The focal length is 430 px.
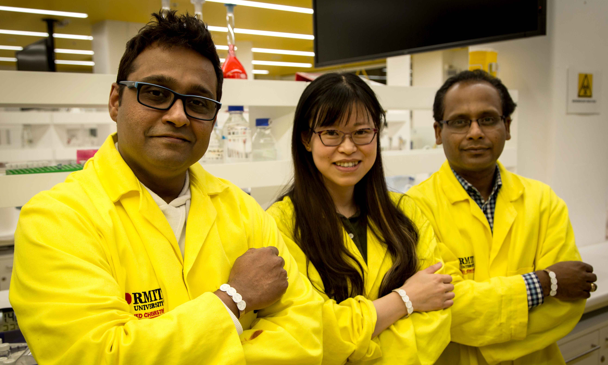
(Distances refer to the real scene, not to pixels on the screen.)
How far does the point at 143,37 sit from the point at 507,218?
58.8 inches

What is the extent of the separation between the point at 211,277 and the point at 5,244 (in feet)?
8.78

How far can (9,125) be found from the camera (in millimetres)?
5719

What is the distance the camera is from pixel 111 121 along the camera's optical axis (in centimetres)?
595

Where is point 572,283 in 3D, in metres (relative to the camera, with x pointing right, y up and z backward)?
(1.01, -0.38, -1.63)

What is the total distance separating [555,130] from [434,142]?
2.54 feet

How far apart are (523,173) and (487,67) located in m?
0.79

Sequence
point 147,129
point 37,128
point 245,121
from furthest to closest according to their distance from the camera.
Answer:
point 37,128 → point 245,121 → point 147,129

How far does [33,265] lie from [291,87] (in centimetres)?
148

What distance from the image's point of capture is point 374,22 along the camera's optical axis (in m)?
2.89

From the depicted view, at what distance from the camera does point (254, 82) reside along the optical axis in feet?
6.74

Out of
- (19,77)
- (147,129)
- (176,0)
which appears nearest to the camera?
(147,129)

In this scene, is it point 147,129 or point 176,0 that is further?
point 176,0

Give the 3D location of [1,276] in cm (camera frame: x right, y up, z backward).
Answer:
(-201, -62, -288)

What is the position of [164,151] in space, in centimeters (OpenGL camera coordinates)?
(-34, 8, -106)

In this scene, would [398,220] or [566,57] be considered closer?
[398,220]

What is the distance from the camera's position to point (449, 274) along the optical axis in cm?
165

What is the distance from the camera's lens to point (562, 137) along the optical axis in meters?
2.91

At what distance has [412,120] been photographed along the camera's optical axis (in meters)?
6.08

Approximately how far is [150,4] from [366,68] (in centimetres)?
824

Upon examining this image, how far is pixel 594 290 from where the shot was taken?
1737 mm

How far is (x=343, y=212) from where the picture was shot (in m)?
1.63
